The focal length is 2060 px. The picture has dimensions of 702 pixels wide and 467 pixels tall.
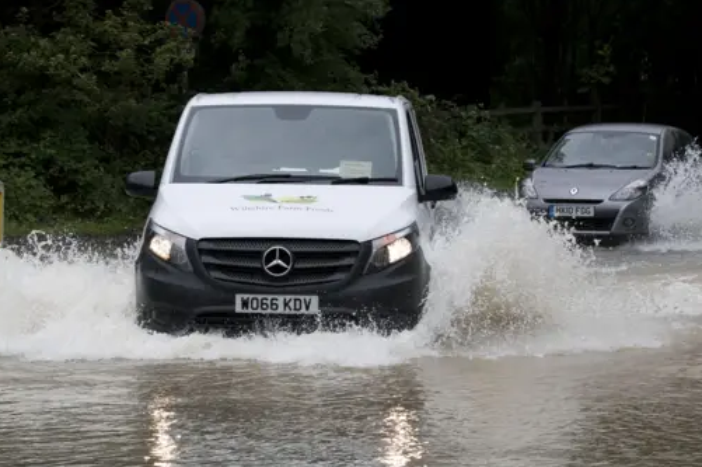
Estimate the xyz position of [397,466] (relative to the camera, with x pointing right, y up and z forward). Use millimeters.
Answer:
(207, -1042, 9220)

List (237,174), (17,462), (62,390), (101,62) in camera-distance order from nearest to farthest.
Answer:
(17,462), (62,390), (237,174), (101,62)

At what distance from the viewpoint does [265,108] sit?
1455 cm

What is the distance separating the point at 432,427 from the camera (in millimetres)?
10317

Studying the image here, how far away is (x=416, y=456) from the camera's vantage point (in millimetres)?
9468

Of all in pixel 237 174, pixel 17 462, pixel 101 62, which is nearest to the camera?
pixel 17 462

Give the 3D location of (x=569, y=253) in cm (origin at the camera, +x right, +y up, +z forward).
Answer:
(164, -15, 1541)

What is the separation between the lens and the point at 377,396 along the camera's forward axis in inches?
447

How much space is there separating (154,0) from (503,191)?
6842 mm

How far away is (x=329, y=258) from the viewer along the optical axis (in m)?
12.9

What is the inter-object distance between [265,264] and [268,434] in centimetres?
290

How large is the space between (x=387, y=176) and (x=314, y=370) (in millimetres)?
2177

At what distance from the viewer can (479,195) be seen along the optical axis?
3191 centimetres

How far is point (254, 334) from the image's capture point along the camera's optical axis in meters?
13.0

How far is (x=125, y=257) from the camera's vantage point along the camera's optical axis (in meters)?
21.6

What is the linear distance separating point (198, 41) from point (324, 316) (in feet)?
56.2

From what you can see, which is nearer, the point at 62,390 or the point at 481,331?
the point at 62,390

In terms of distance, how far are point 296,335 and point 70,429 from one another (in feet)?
9.76

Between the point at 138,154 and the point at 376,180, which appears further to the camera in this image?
the point at 138,154

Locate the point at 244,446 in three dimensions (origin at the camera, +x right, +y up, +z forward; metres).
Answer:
(-0.50, -1.00, 9.71)

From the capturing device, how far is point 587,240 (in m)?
24.6

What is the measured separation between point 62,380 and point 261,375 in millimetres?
1157

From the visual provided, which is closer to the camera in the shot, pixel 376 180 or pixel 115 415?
pixel 115 415
